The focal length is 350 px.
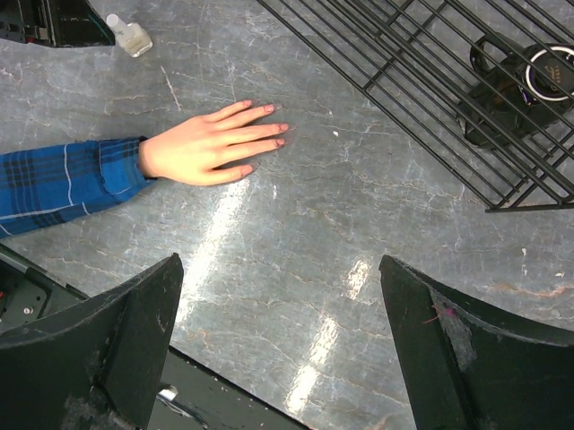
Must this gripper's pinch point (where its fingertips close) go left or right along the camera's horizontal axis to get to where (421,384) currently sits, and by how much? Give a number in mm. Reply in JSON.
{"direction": "right", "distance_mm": 43}

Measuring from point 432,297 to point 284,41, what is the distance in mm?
438

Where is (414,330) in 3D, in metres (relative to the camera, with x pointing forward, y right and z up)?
(0.110, 0.041, -0.036)

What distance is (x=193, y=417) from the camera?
468 mm

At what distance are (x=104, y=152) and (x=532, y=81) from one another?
45.9 centimetres

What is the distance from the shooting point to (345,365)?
44.4 cm

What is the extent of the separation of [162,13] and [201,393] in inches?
20.46

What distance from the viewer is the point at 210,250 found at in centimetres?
46.8

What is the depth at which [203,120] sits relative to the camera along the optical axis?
1.439 ft

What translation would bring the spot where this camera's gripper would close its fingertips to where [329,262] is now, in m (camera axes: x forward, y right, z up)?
(0.298, 0.058, -0.038)

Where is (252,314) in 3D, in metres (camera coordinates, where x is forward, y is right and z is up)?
(0.460, -0.043, -0.130)

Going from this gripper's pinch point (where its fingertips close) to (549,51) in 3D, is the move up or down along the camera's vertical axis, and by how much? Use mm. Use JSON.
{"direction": "up", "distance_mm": 159}

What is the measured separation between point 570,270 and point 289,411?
0.386 meters

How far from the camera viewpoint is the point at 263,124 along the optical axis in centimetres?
44.4

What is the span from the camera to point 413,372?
11.2cm

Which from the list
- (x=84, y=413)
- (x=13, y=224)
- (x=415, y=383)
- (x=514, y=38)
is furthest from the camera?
(x=13, y=224)

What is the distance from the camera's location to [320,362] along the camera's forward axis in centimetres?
44.8

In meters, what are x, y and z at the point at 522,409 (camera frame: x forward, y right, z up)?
(0.064, 0.044, -0.036)

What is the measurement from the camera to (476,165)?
0.421 meters

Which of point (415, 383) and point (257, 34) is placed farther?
point (257, 34)

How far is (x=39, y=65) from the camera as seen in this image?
1.650ft

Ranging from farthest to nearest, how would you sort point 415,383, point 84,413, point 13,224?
1. point 13,224
2. point 415,383
3. point 84,413

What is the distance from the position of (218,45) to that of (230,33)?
0.071 feet

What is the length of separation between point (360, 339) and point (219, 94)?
36.8cm

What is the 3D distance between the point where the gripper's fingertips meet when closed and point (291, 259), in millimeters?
307

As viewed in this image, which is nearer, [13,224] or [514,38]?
[514,38]
